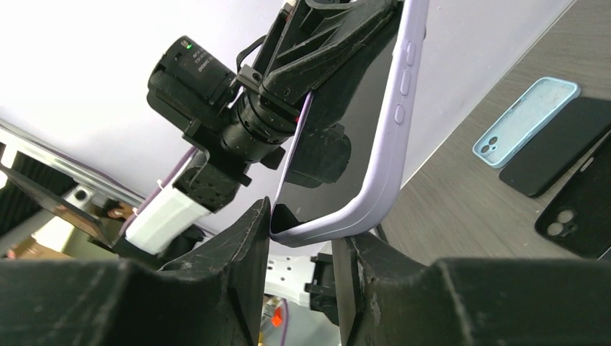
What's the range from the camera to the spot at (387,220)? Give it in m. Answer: approximately 0.661 meters
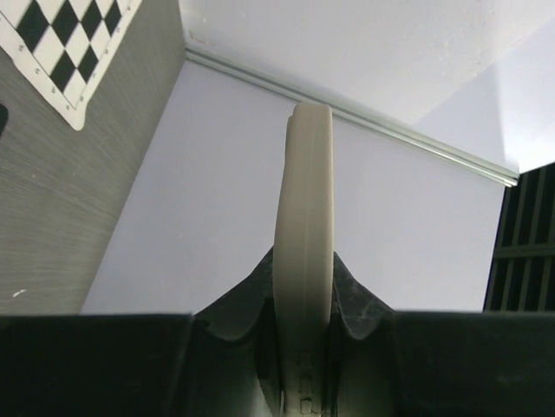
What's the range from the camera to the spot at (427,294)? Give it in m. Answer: approximately 0.929 meters
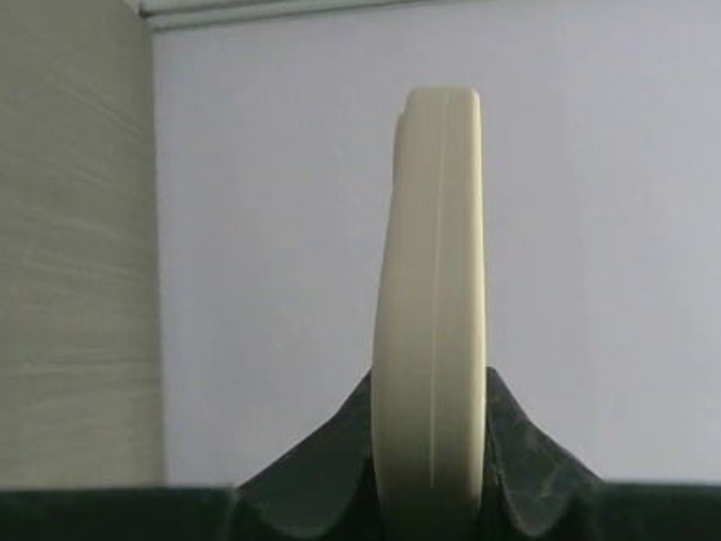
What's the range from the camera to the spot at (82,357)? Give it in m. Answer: approximately 0.698 meters
